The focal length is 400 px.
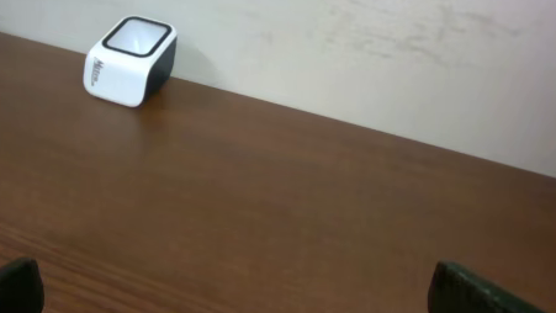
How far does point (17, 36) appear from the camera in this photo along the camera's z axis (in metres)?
0.627

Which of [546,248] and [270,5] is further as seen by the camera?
[270,5]

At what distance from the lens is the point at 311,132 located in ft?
1.907

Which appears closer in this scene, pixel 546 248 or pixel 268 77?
pixel 546 248

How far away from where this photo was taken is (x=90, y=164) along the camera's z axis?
395mm

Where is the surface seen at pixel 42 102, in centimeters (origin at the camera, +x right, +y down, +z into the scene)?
(-29.9, -6.8, 47.3)

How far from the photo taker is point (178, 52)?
0.618 m

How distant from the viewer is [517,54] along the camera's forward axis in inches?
22.32

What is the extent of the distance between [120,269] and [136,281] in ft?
0.057

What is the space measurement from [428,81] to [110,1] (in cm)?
49.7

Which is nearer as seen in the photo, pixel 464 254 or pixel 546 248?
pixel 464 254

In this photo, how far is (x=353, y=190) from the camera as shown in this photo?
479 millimetres

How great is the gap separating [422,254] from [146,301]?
0.267 metres

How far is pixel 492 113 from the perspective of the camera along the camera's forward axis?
0.611 m

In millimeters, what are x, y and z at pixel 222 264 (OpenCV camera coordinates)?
(-47, 89, 334)

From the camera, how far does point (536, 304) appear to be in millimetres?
395

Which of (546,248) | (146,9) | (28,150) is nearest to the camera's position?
(28,150)

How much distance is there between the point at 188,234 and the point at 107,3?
0.437 m

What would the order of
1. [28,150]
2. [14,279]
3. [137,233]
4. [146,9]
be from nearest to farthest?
[14,279]
[137,233]
[28,150]
[146,9]

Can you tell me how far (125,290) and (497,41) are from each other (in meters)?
0.550

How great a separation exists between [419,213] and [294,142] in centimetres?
17.5

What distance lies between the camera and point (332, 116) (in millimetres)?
639

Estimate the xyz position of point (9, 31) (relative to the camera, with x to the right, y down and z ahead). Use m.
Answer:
(-0.467, -0.217, 0.634)
